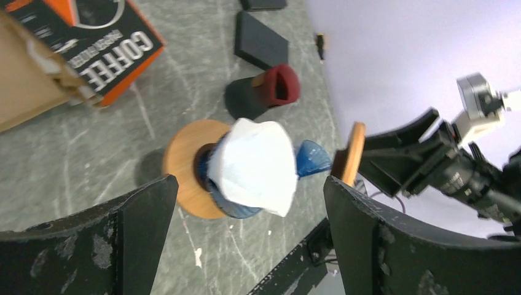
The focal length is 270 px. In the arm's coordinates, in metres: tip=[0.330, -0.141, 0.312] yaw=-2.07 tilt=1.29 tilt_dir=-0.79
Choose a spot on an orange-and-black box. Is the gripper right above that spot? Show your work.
Orange-and-black box: at (98, 32)
Going straight down, the gripper lands at: (100, 204)
Error right in the image ~ -0.052 m
Error up in the image ~ 0.208 m
Image right, in the arm's axes = (cos(yaw), sin(yaw)) = (cos(-2.07), sin(-2.07)) = (-0.479, -0.878)
Image up, in the arm's axes = (-sin(yaw), cos(yaw)) = (0.878, -0.479)
Move = error right * image right + error up * image up = -0.052 * (-0.479, -0.878) + 0.208 * (0.878, -0.479) = (0.208, -0.054) m
New position = tip + move = (0.330, -0.141) + (0.208, -0.054) = (0.538, -0.195) m
Length of the move = sqrt(0.208**2 + (-0.054)**2) = 0.215 m
Lined up (within 0.02 m)? 0.215 >= 0.02, so no
